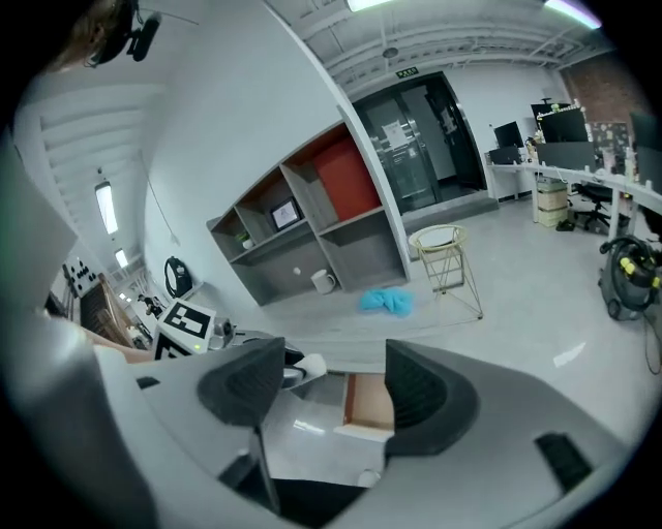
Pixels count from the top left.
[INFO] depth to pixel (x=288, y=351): 22 centimetres
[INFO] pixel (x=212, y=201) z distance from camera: 82 centimetres
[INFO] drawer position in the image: (x=371, y=404)
